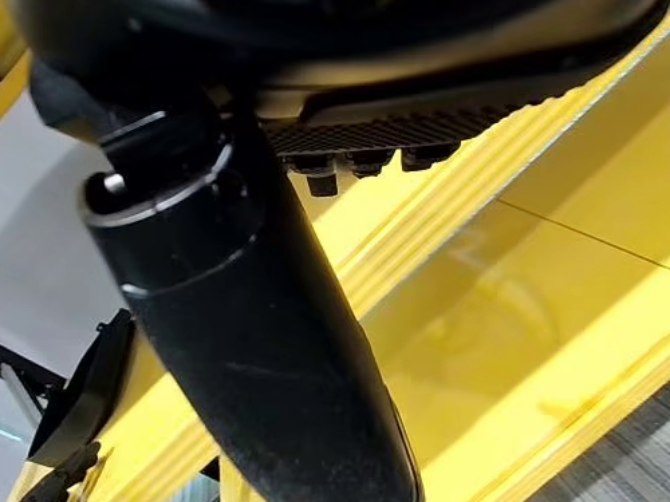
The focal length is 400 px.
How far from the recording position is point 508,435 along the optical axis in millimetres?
515

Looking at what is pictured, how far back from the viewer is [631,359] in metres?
0.480

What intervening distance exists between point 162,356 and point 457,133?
73 millimetres

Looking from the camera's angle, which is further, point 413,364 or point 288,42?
point 413,364

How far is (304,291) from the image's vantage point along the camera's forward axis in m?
0.075

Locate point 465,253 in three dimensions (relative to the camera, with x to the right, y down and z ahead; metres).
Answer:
(0.249, 0.004, 0.780)

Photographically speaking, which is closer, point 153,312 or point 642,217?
point 153,312

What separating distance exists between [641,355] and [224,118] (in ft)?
1.881

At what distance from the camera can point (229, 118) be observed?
63mm

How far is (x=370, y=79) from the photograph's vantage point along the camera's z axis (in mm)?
63

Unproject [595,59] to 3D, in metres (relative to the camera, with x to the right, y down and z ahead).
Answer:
(0.039, -0.029, 0.062)

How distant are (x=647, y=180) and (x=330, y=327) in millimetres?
725

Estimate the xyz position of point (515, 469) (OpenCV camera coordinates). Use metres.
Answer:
(0.216, 0.263, 0.491)

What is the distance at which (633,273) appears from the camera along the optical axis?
0.543m

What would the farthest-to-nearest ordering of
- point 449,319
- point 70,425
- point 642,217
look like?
point 449,319
point 642,217
point 70,425

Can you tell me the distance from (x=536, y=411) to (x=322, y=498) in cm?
51.8

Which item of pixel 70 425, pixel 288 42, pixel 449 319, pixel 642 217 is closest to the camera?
pixel 288 42

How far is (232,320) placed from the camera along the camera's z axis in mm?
71

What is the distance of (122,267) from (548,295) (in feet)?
2.116

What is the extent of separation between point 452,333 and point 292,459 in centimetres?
63.3

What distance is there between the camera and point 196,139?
0.061m

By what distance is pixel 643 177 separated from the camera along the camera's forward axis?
62.7 cm

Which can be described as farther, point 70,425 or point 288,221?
point 70,425
